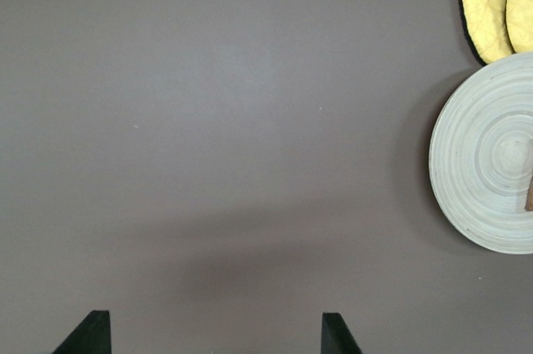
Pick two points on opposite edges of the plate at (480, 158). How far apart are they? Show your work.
True span ≈ 26.0 cm
Endpoints: (480, 69), (480, 244)
Span in the image = 244 - 69 = 175 px
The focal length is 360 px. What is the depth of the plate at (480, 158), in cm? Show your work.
Distance from the camera = focal length · true span / span in the image = 360 · 26.0 / 175 = 53.5 cm
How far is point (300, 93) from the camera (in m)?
0.54
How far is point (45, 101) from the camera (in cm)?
53.4
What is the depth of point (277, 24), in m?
0.52
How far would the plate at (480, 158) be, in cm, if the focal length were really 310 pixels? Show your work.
Distance from the camera = focal length · true span / span in the image = 310 · 26.0 / 175 = 46.1 cm
